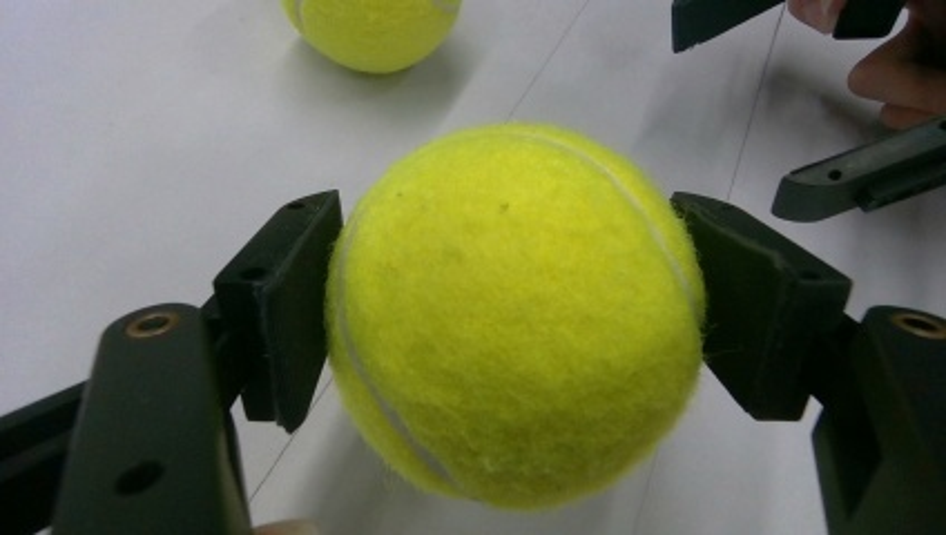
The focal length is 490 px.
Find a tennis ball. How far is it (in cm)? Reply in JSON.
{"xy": [514, 315], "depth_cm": 7.1}
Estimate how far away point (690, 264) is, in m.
0.085
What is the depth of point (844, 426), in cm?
7.1
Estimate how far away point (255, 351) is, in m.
0.078
